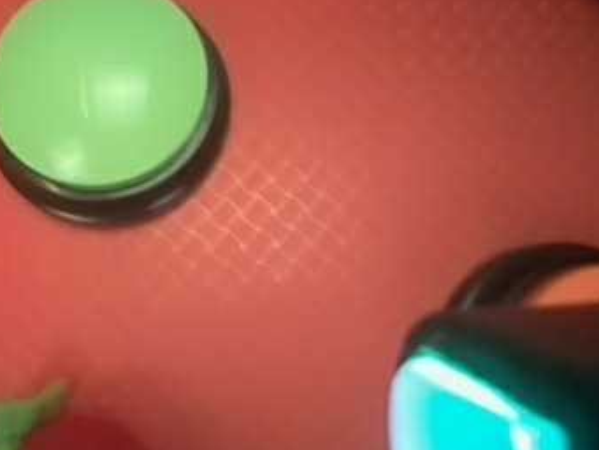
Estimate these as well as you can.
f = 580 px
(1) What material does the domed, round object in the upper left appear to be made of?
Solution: It appears to be made of smooth, glossy plastic.
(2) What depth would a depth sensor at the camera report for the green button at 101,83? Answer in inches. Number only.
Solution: 6.6
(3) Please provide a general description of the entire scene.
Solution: The photo shows a reddish, textured surface with a round green button on a black base in the upper left. A dark object with a bright turquoise face occupies the lower right, in front of a partly hidden round item with a black rim and an orange interior. Part of a red object with a green, leaf-like top is visible in the lower left corner.
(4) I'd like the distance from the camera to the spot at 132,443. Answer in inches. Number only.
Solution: 6.6
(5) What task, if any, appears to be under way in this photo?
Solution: Possibly reaching toward or pressing a button
